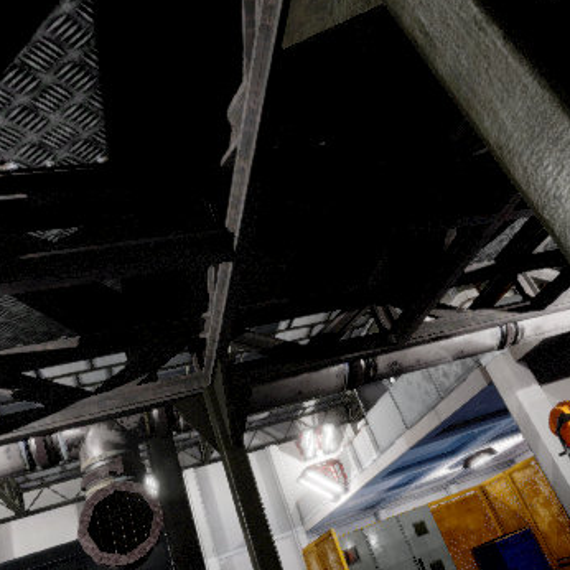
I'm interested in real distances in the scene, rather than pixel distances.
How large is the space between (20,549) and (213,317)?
21703 mm

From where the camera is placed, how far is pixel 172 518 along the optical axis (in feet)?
26.6

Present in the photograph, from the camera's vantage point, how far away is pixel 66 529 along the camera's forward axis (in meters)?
21.1

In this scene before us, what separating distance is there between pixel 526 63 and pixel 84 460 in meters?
4.45

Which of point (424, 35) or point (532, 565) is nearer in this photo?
point (424, 35)

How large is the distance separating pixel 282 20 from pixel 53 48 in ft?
4.24

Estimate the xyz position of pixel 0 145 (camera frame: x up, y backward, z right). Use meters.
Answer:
(0.76, -3.01, -1.57)

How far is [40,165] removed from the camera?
10.5ft

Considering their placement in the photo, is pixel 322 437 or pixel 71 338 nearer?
pixel 71 338

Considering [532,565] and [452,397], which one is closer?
[532,565]

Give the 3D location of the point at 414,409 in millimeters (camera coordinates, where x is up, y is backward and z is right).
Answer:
(-3128, -12869, 3234)

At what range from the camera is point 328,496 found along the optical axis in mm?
18455

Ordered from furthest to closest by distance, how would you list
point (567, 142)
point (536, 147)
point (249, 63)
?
1. point (249, 63)
2. point (536, 147)
3. point (567, 142)

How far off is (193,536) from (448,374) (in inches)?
250

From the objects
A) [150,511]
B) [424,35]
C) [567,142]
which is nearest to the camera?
[567,142]

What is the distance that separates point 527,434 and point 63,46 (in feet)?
29.7

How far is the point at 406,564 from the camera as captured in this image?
8.69 metres

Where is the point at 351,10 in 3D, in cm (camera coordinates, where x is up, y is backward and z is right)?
(81, -163, 20)

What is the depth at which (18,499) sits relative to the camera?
842 inches

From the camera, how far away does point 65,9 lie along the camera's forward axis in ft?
8.39

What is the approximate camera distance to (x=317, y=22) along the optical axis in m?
1.84

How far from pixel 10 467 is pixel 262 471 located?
21036 mm

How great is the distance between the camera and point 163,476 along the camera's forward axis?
27.7 ft
